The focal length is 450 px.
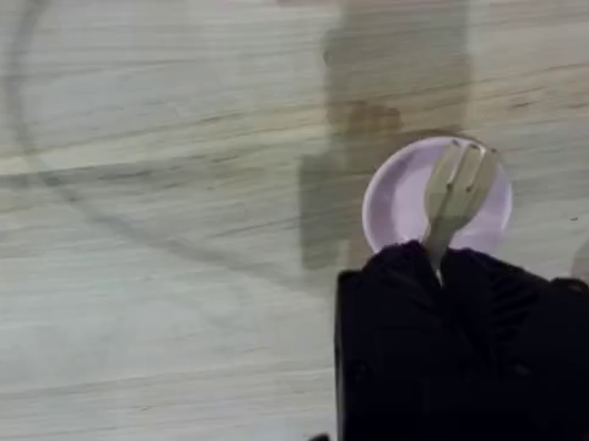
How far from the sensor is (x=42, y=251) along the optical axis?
253 mm

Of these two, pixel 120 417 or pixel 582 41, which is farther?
pixel 120 417

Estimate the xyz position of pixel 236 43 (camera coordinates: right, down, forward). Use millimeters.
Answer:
(-27, -82, 211)

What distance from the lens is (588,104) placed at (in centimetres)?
21.8

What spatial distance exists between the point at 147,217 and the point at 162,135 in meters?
0.046

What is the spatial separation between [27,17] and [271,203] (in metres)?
0.137

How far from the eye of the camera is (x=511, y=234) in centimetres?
24.6

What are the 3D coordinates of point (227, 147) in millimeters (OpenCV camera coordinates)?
(-33, -37, 230)

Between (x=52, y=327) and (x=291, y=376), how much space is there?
0.145m

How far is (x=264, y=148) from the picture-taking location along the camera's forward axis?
0.753 ft

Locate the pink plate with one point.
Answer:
(396,201)

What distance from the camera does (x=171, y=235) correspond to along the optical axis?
0.815 ft

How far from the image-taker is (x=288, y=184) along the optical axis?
237 mm

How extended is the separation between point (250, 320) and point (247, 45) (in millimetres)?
153

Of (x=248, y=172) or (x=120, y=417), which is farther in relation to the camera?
(x=120, y=417)

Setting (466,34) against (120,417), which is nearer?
(466,34)

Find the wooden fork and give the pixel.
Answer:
[455, 184]

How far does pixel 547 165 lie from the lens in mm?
231

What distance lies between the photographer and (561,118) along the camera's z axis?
0.221 m
